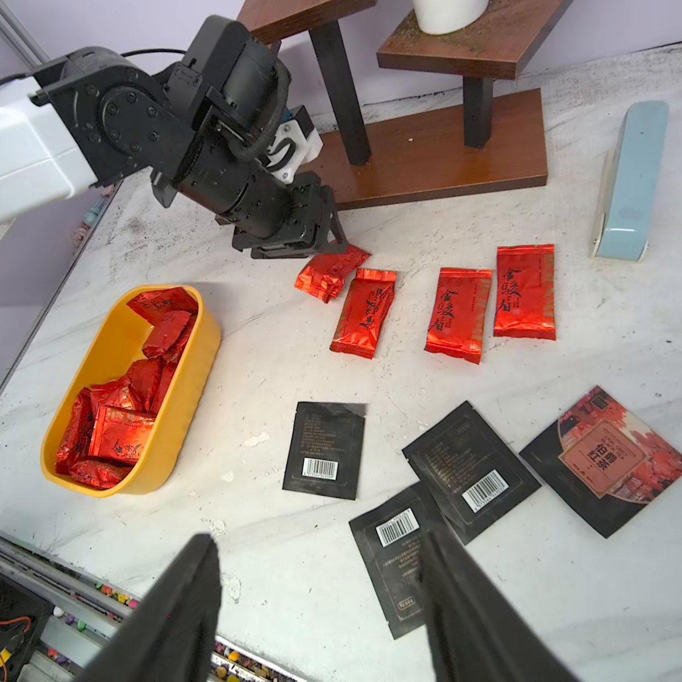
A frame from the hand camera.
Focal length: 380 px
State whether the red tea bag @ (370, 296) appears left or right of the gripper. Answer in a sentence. That's right.
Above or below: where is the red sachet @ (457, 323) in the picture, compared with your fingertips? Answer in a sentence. The red sachet @ (457, 323) appears above the fingertips in the picture.
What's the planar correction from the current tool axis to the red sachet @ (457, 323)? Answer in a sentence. The alignment correction needed for the red sachet @ (457, 323) in the gripper's frame is 14.3 centimetres right and 8.0 centimetres down.
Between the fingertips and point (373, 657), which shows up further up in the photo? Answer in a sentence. In the photo, the fingertips appear further up.
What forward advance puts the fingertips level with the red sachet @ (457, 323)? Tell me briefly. Approximately 29.6 centimetres.
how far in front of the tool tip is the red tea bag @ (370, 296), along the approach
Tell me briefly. 35.4 centimetres more.
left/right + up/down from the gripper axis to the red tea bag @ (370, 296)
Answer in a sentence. Aligning the claw with the red tea bag @ (370, 296) in the gripper's frame takes 6.0 centimetres right and 7.5 centimetres down.
